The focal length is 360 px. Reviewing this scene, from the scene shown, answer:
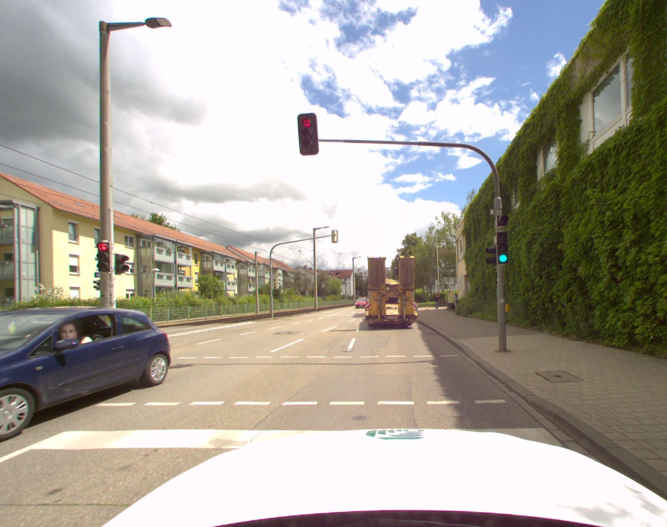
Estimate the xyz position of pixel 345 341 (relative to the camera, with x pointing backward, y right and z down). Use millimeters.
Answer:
(-12537, 499, 2764)

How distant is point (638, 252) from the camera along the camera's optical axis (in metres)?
7.11

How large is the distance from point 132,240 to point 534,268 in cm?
3929

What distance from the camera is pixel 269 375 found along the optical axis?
751 centimetres

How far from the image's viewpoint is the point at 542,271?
11407 mm

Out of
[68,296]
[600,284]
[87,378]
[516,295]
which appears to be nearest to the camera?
[87,378]

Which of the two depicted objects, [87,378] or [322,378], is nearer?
[87,378]

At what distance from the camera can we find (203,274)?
52.8 metres

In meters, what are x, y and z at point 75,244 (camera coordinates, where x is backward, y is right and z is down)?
(-33.59, -20.84, -1.36)

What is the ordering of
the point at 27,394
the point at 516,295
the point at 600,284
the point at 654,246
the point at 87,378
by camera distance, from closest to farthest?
the point at 27,394
the point at 87,378
the point at 654,246
the point at 600,284
the point at 516,295

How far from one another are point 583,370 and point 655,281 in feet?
8.58

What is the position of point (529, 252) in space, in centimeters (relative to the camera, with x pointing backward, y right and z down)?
(-1242, 739, -41)

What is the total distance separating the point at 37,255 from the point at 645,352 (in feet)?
124

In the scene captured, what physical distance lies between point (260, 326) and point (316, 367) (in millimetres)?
13916

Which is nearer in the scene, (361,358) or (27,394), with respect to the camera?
(27,394)

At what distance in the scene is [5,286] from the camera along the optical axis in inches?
1240

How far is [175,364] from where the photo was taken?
750 cm

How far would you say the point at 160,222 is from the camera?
6266 cm

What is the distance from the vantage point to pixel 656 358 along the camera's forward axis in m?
5.92

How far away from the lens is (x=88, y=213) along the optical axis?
36.8m

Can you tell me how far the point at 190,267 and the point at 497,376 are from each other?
45352 mm

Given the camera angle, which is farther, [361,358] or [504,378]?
[361,358]

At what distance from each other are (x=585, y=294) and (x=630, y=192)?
10.5ft
